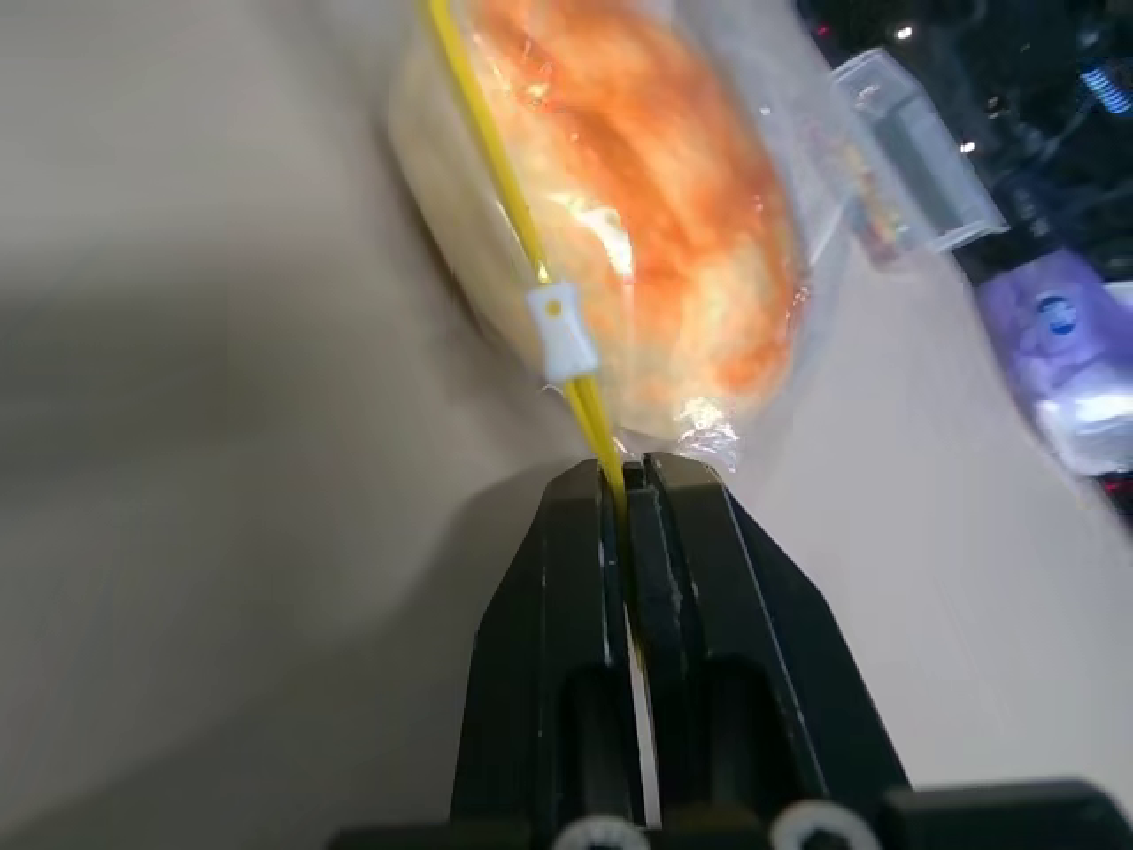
Q: How far is the white slider from where the picture was taken? Tell me briefly.
A: Estimated at 3.6 inches.
Q: What is the real-world size of the white slider at its longest? Tell me briefly.
A: About 0.5 inches.
